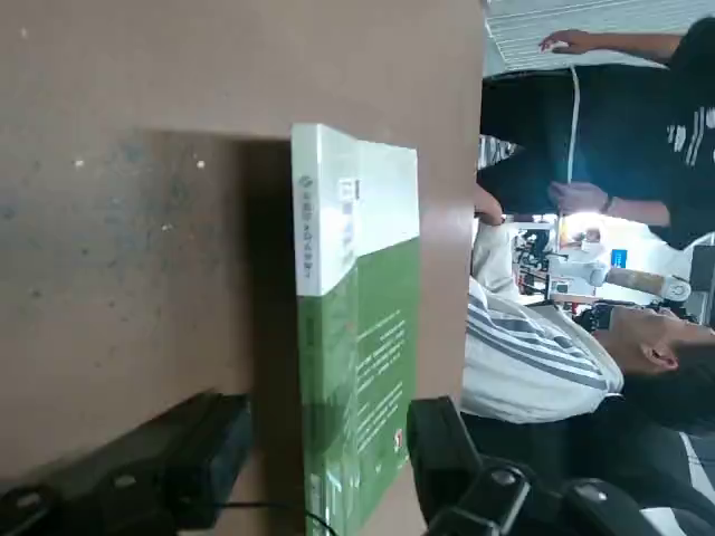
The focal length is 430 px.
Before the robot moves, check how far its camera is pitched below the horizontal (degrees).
26
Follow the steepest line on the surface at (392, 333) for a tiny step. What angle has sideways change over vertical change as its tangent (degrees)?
87
